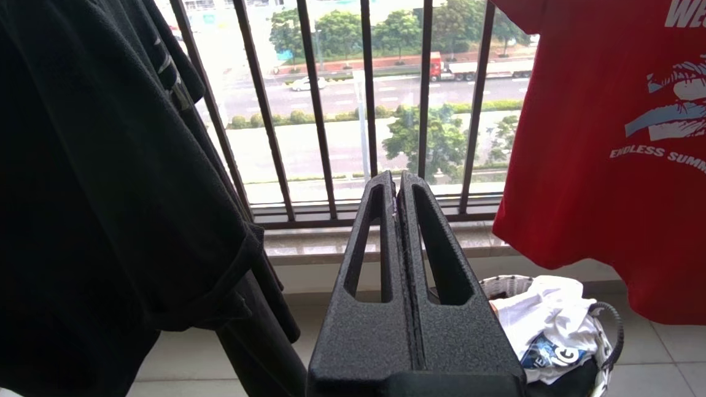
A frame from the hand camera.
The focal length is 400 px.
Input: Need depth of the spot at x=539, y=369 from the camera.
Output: 79.0cm.
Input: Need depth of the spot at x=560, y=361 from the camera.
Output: 79.5cm.
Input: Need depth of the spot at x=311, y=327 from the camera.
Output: 136.0cm.
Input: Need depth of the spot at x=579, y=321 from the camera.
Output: 82.8cm.
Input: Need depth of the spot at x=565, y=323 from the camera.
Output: 83.8cm.
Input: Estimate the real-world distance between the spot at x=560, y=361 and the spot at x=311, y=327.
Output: 80.1cm.
